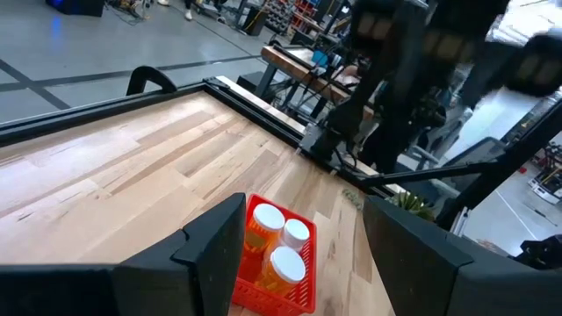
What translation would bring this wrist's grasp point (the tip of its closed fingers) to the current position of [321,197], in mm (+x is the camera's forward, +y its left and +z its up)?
(524, -77, -64)

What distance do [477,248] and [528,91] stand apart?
269mm

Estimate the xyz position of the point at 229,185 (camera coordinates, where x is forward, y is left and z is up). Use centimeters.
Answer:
(51.4, 9.6, -4.5)

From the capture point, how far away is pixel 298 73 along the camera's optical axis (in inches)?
66.30

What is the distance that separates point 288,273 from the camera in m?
0.320

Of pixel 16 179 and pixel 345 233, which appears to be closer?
pixel 16 179

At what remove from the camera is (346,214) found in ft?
2.058

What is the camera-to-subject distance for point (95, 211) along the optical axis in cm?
35.0

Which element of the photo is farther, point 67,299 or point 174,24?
point 174,24

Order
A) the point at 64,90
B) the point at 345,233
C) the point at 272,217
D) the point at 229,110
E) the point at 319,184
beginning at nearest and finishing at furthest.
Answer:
1. the point at 272,217
2. the point at 345,233
3. the point at 319,184
4. the point at 229,110
5. the point at 64,90

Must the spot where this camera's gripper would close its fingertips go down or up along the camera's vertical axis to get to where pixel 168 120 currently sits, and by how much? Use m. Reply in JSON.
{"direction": "up", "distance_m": 0.101}

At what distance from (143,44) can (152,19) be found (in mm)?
1158

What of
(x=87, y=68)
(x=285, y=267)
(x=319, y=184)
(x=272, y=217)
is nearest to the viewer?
(x=285, y=267)

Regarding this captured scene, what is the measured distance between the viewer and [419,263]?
0.072 meters

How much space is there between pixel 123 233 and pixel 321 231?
1.089ft

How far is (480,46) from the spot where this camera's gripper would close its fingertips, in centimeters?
25.6

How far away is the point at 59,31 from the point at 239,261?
334.0 cm

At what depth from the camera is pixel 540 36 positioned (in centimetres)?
24.1

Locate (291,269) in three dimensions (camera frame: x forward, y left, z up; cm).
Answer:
(32.7, -1.1, -12.6)

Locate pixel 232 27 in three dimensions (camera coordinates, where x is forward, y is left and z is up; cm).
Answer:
(503.8, 89.7, 236.5)

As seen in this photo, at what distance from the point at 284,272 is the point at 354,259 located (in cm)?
23.9

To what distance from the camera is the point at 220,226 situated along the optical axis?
7.6cm

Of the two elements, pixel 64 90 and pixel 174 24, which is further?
pixel 174 24

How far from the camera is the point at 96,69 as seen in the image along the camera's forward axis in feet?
7.499

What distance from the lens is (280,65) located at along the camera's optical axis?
1698 mm

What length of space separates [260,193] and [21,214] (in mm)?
335

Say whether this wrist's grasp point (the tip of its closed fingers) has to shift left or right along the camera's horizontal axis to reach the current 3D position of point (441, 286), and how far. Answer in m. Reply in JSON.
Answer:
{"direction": "right", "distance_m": 0.026}
